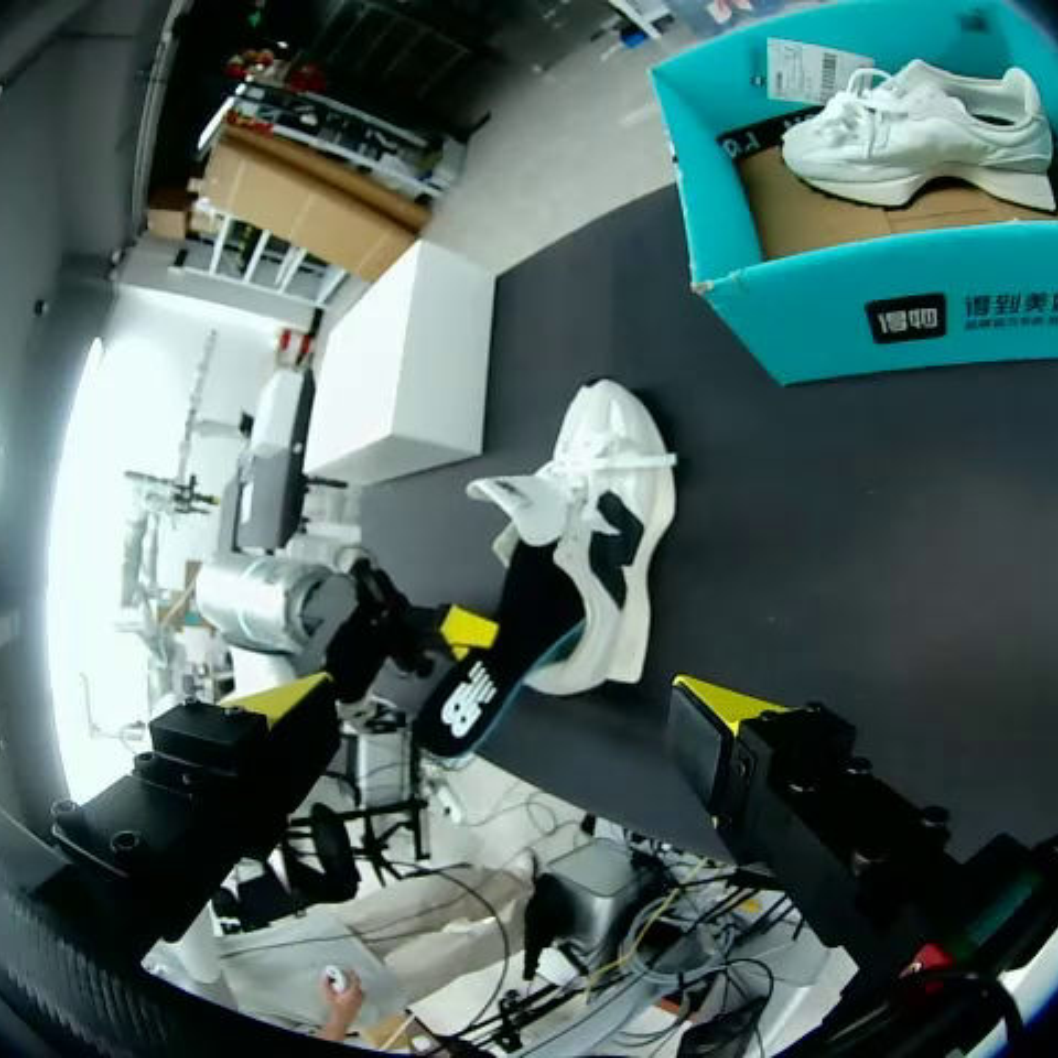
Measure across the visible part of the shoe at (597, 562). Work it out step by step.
Real size ~ 23.9 cm
Opposite edges: (558, 435), (634, 679)
Size in the image = sqrt((634 - 558)**2 + (679 - 435)**2) = 256 px
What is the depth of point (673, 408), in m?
0.411
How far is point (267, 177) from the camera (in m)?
2.247
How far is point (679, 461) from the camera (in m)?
0.399
